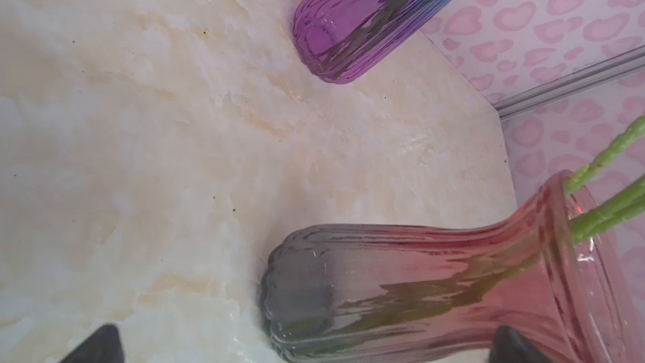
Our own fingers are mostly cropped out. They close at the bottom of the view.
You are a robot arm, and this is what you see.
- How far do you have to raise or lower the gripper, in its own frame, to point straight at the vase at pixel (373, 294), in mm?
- down by 98 millimetres
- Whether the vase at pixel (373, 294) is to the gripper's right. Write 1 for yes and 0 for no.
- 1
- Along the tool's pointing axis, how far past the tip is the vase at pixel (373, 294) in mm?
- 102 millimetres
